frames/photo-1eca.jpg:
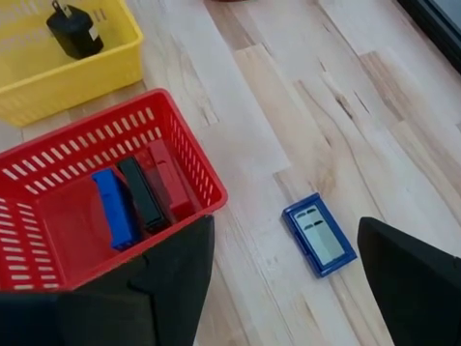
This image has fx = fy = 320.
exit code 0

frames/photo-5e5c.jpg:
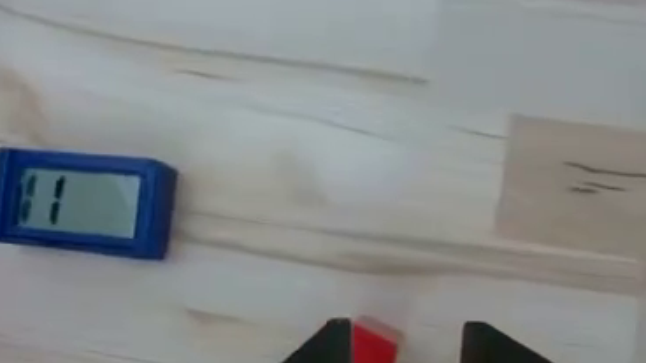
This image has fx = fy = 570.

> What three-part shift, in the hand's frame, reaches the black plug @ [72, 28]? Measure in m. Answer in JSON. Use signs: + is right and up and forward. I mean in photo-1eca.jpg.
{"right_m": -0.187, "up_m": 0.083, "forward_m": 0.228}
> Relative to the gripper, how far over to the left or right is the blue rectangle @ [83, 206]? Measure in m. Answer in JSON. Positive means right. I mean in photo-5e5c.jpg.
{"right_m": -0.108}
